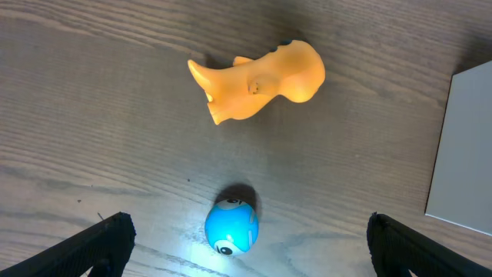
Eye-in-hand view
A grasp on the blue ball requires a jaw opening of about 5.6 centimetres.
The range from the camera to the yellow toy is 26.2 centimetres.
